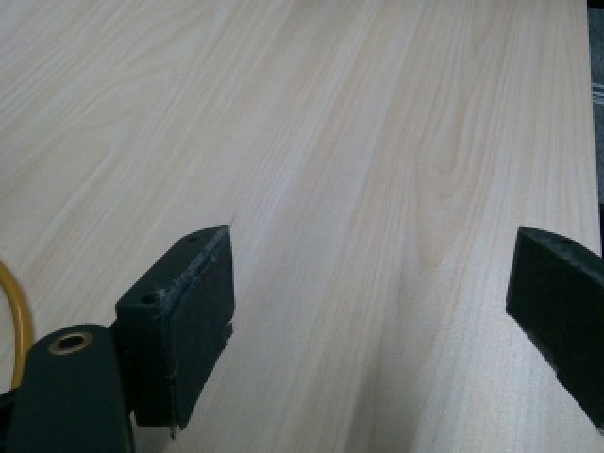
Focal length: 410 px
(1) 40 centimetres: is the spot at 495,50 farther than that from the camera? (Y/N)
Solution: N.
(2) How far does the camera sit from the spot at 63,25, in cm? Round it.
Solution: Approx. 27 centimetres.
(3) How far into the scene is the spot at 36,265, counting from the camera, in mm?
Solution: Approx. 177 millimetres.
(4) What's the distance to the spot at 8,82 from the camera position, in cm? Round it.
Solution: Approx. 24 centimetres.
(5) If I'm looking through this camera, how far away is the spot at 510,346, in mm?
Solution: Approx. 146 millimetres.
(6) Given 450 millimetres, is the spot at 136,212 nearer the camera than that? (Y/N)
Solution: Y.
